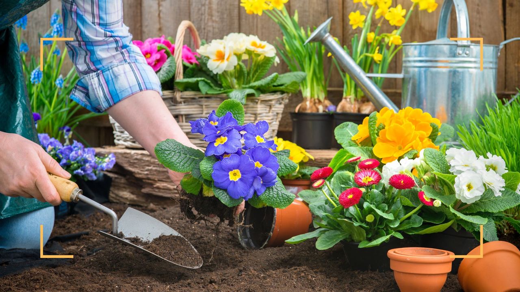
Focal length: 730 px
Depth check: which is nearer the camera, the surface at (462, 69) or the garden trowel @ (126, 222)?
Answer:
garden trowel @ (126, 222)
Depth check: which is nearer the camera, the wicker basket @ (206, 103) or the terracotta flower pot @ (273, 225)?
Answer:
terracotta flower pot
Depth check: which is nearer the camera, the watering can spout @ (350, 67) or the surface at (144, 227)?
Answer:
surface at (144, 227)
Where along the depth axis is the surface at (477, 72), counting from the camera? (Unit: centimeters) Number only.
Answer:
134.9
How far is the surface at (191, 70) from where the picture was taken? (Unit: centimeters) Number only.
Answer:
151.5
